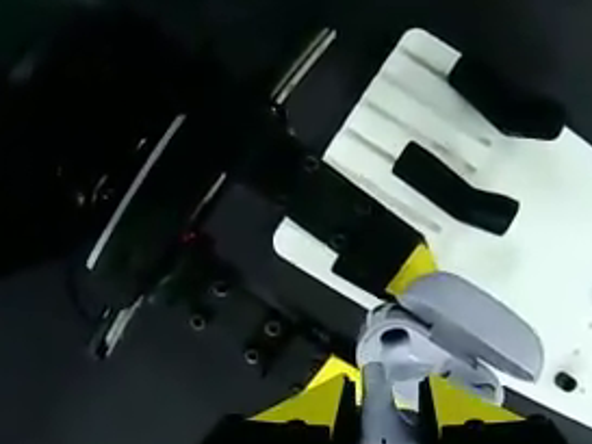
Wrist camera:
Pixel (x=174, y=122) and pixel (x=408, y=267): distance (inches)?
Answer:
approx. 3.1in
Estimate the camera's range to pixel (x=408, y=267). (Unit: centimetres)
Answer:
approx. 13.0cm
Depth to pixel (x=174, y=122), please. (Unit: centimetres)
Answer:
approx. 12.6cm
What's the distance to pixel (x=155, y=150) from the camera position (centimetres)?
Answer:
approx. 12.7cm
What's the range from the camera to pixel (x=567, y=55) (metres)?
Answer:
approx. 0.250m
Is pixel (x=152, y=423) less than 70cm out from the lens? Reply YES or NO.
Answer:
YES
